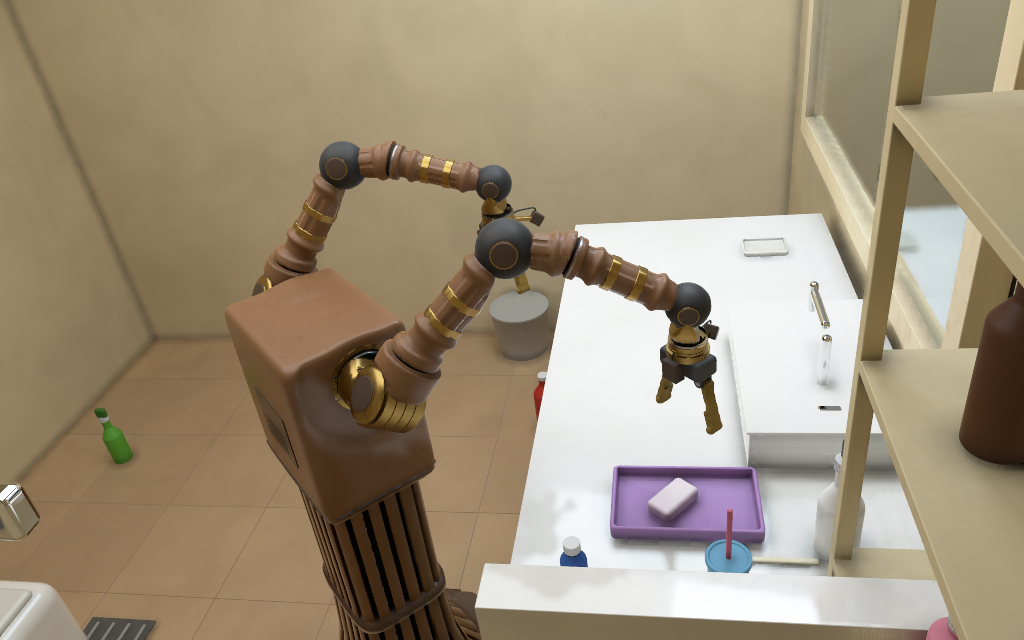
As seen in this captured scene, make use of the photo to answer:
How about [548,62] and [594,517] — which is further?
[548,62]

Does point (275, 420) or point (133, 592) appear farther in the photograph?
point (133, 592)

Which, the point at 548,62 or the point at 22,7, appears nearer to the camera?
the point at 548,62

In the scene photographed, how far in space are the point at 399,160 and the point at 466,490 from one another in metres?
1.602

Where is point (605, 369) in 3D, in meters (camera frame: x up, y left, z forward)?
(-0.114, -0.215, 1.791)

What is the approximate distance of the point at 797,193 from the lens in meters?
2.917

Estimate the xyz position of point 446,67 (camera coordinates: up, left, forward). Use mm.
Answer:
(987, 256, 3039)

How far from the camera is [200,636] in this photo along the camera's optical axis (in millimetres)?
2399

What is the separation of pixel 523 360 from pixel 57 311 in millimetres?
2048

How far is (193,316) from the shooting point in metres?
3.910

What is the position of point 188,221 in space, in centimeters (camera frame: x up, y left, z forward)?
(45.7, 150.2, 360.8)

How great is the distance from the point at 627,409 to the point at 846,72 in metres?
0.989

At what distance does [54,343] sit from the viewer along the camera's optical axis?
337.3 centimetres

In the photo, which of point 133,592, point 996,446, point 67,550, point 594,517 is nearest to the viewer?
point 996,446

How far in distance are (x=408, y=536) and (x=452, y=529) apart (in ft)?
3.417

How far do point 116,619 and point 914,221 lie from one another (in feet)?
8.308

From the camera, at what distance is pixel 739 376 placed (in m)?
1.562

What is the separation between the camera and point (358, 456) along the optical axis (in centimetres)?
139.6

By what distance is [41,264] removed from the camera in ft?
10.869

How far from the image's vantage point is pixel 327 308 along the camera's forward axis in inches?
56.00

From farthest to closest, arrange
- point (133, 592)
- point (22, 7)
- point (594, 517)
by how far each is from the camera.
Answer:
1. point (22, 7)
2. point (133, 592)
3. point (594, 517)

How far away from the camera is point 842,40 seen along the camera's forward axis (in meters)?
1.905

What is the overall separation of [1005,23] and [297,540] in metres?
2.463
